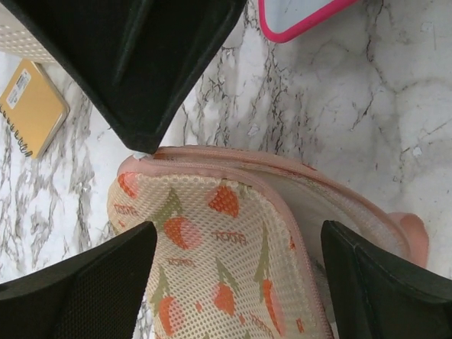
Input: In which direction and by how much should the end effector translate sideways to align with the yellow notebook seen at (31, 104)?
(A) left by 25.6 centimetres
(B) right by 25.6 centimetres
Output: A
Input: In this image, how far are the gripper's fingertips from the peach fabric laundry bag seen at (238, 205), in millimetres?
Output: 11 millimetres
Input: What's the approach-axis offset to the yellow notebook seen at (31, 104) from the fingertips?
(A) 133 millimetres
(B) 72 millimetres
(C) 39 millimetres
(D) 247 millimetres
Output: D
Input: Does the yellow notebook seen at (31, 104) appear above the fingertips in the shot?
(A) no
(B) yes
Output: B
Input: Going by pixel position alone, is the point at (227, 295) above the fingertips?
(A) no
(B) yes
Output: A
